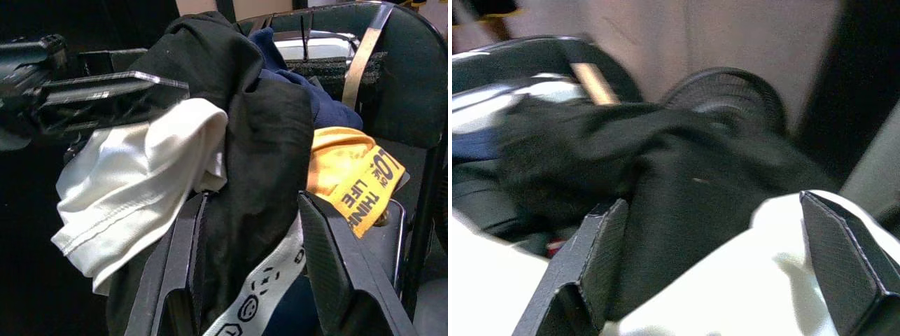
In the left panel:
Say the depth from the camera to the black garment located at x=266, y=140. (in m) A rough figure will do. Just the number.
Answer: 0.16
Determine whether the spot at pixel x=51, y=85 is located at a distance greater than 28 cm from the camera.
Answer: No
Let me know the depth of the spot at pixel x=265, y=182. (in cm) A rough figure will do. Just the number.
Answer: 16
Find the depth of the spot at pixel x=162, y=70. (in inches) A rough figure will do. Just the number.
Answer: 7
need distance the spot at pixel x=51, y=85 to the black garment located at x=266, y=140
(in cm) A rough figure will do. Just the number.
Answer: 11
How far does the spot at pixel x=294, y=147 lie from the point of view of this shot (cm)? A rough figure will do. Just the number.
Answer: 16
